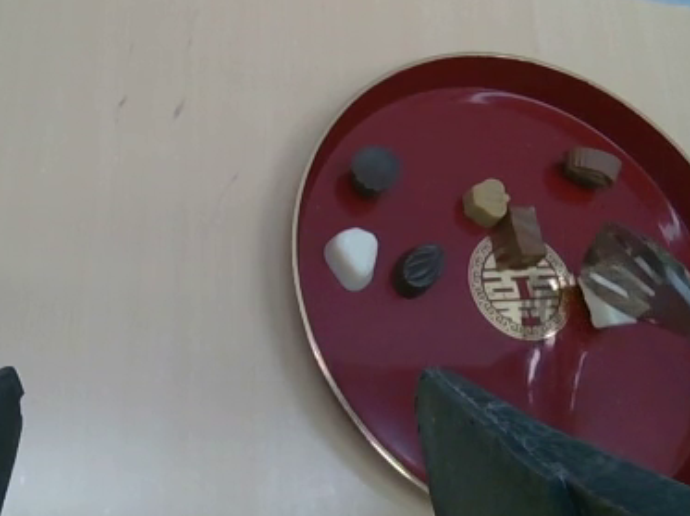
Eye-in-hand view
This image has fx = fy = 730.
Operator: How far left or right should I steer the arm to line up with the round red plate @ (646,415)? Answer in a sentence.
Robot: The side-to-side move that centers the gripper on the round red plate @ (646,415) is 24.4 cm right.
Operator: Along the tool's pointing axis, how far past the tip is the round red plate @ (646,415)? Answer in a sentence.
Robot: Measured along the approach axis, the fingertips are short of the round red plate @ (646,415) by 13.4 cm.
